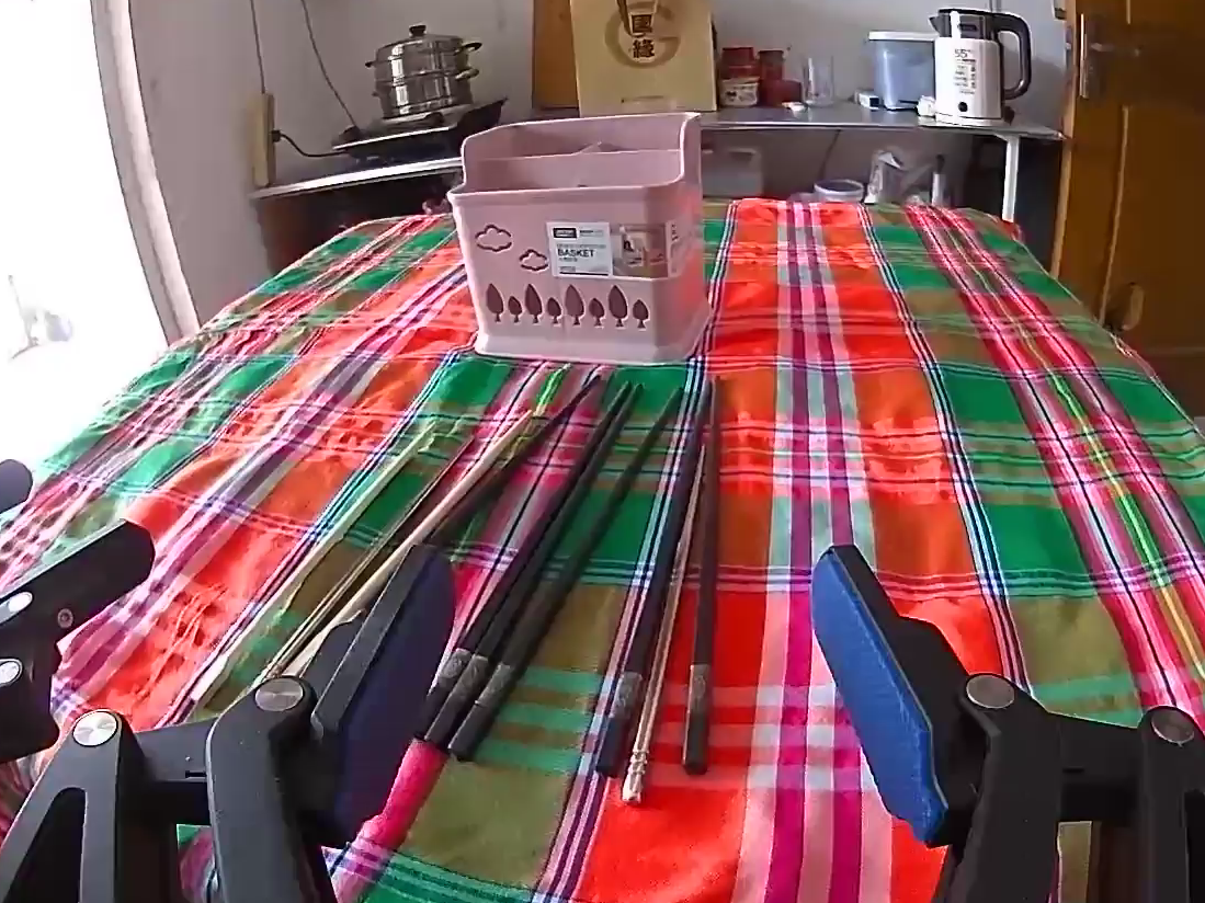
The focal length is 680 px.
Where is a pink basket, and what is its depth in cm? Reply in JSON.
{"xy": [575, 218], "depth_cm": 38.0}
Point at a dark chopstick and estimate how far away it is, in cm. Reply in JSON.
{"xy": [696, 743], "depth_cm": 18.6}
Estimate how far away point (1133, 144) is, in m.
1.081
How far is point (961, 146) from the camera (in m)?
1.490
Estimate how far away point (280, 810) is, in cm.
5.3
